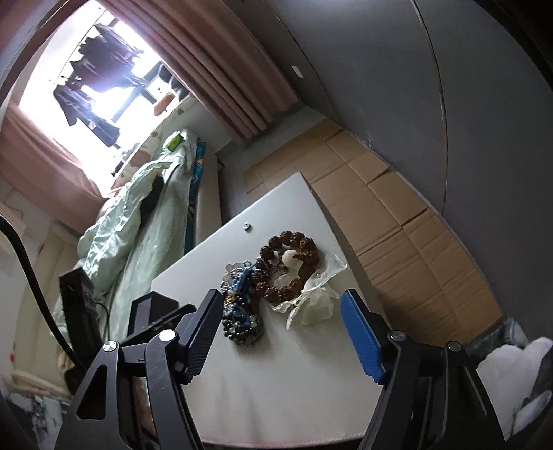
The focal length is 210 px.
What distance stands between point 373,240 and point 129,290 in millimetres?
815

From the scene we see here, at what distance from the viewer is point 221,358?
0.25m

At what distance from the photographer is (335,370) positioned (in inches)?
6.62

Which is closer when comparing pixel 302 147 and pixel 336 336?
pixel 336 336

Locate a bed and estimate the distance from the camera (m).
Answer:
(145, 242), 0.632 m

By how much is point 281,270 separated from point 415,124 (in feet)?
1.68

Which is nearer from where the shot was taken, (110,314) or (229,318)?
(229,318)

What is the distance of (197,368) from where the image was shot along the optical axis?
0.07m

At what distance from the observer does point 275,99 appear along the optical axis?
52.81 inches

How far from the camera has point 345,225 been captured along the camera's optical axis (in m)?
0.76

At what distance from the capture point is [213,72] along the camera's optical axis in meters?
1.05

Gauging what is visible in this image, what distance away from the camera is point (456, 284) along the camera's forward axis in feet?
1.44

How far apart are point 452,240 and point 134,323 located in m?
0.86

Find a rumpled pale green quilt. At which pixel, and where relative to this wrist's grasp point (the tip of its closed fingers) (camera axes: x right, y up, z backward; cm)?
(127, 221), offset (-60.9, 10.3, -56.6)

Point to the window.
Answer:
(52, 103)

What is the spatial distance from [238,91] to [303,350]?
1.56 meters

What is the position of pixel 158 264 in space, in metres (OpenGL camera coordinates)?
(-0.342, -0.075, -0.532)

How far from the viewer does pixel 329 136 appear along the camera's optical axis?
107.6 cm

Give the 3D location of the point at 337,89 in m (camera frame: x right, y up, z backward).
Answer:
(0.245, 0.630, -0.715)

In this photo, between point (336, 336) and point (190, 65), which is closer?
point (336, 336)
